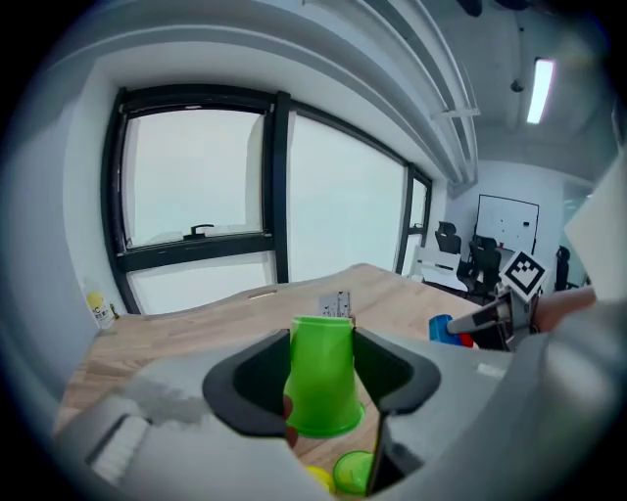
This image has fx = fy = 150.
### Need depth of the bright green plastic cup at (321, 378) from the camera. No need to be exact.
About 82 mm from the camera.

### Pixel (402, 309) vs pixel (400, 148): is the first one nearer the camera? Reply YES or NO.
YES.

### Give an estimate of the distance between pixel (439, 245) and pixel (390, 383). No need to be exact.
2620 mm or so.

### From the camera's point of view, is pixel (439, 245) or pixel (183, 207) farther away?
Pixel (439, 245) is further.

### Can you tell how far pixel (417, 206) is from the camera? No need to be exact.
1943 mm.

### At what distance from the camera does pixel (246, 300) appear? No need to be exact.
512 mm or so.

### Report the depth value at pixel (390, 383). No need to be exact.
It's about 53 mm away.

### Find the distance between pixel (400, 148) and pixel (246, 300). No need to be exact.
That's roughly 1794 mm.

